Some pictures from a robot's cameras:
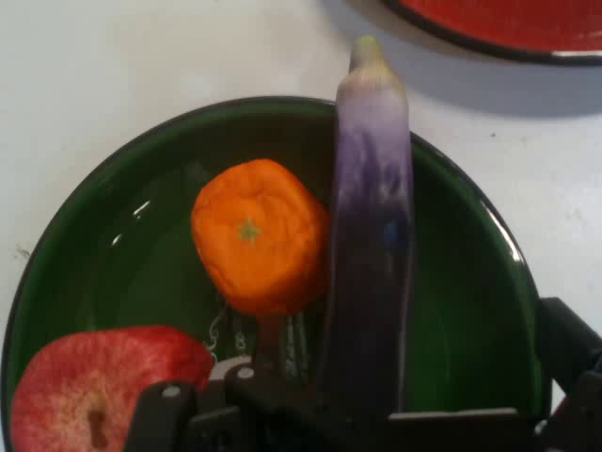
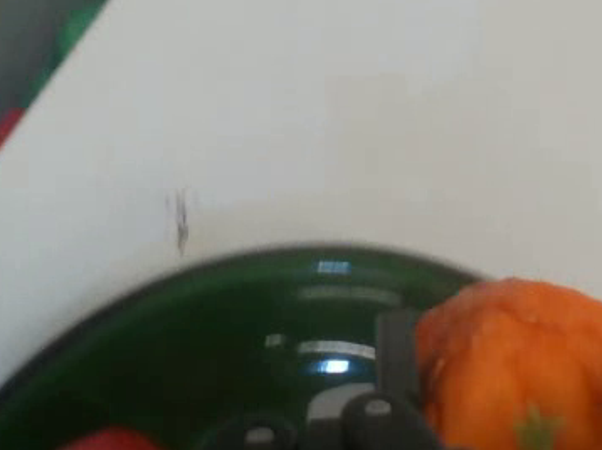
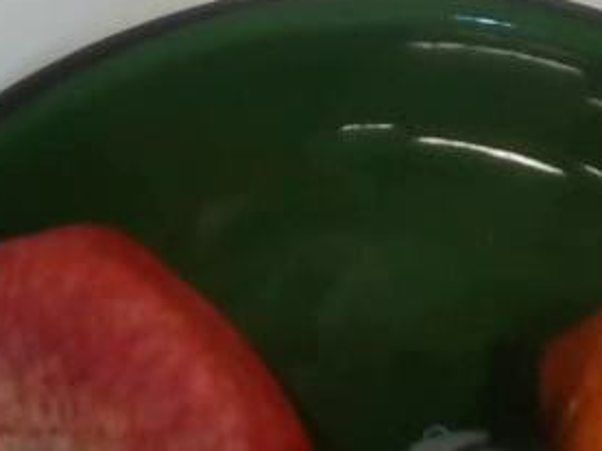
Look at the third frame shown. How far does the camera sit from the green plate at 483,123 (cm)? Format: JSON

{"result_cm": 23.2}

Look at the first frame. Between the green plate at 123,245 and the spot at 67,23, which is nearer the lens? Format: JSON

{"result": "green plate at 123,245"}

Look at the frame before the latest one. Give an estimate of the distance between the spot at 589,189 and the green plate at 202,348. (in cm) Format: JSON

{"result_cm": 12.4}

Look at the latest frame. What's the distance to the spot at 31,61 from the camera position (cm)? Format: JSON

{"result_cm": 25.6}

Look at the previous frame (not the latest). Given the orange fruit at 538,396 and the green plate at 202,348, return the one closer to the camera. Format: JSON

{"result": "orange fruit"}

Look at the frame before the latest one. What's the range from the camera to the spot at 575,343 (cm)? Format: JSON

{"result_cm": 17.1}

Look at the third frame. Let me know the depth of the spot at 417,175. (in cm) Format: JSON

{"result_cm": 23.7}

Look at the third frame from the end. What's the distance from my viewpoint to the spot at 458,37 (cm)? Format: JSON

{"result_cm": 23.7}

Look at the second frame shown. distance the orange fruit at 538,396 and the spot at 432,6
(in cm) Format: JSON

{"result_cm": 18.6}

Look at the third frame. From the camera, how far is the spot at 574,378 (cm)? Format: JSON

{"result_cm": 17.4}

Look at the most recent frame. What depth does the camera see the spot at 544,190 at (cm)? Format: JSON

{"result_cm": 23.4}

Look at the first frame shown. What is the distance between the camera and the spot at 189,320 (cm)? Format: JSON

{"result_cm": 26.2}

